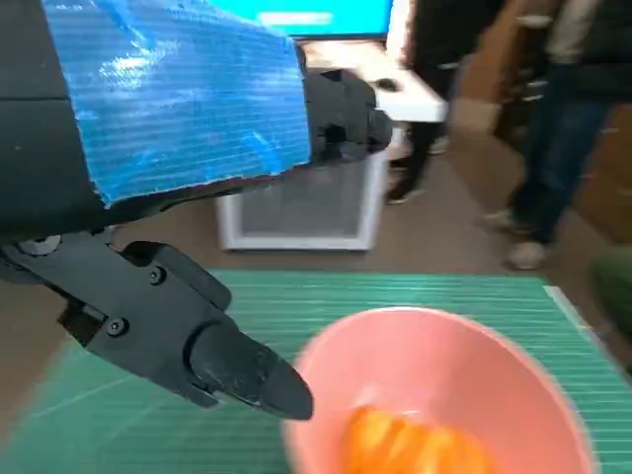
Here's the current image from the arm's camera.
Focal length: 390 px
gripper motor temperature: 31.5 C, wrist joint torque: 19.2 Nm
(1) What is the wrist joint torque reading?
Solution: The wrist joint torque is 19.2 Nm.
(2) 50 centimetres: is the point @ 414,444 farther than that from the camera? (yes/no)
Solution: no
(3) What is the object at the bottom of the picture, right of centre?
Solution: It is a pink bowl with something orange inside.
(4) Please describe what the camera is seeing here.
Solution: A black gripper with blue tape on it reaches over a green surface, where a pink bowl holds something orange. Behind it, people are standing on a brown floor near a white piece of furniture with a bright blue screen above it.
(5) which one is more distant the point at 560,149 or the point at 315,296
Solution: the point at 560,149
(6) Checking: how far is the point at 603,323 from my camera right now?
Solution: approximately 147.7 centimetres
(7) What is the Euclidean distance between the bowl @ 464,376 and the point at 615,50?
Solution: approximately 141.3 centimetres
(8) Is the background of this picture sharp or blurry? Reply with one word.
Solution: Blurry
